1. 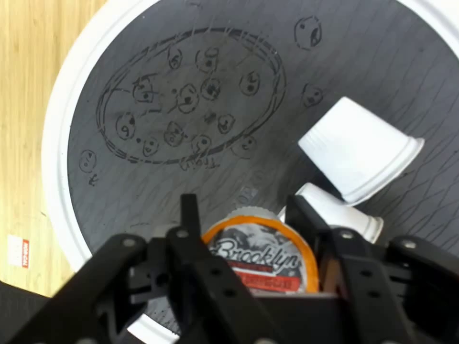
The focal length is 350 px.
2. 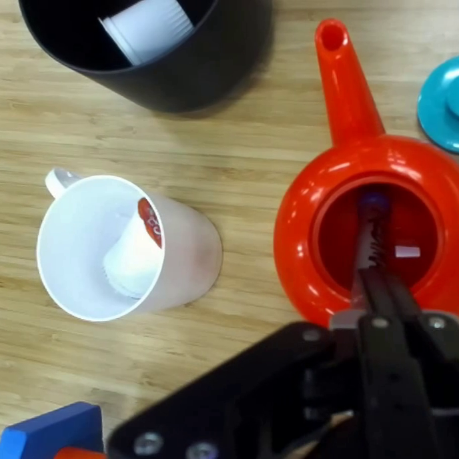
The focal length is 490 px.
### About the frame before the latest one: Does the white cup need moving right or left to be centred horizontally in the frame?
Left.

